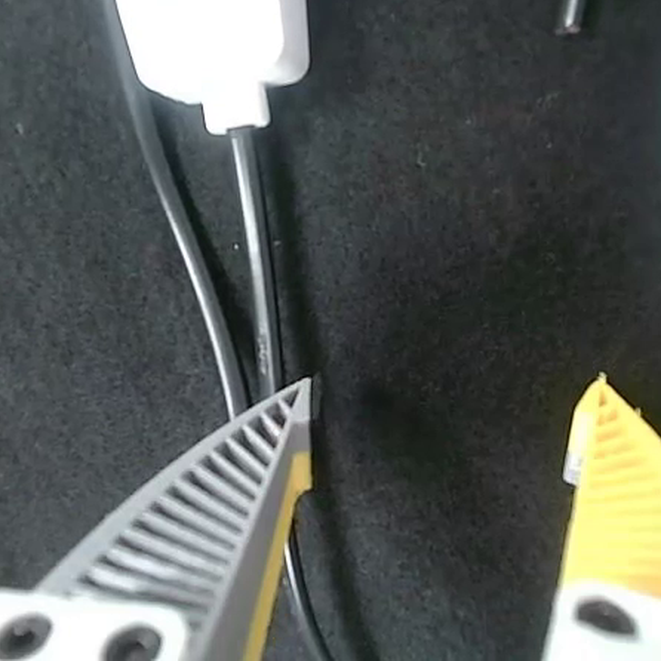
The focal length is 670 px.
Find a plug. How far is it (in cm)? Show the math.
Pixel: (214, 20)
Opposite edges: (128, 42), (307, 42)
Size in the image = 307 - 128 = 179 px
True size: about 3.0 cm
Distance = focal length * true size / size in the image = 670 * 3.0 / 179 = 11.2 cm
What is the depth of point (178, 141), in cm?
13.2
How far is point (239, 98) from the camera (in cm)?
11.8
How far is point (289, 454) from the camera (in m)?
0.11
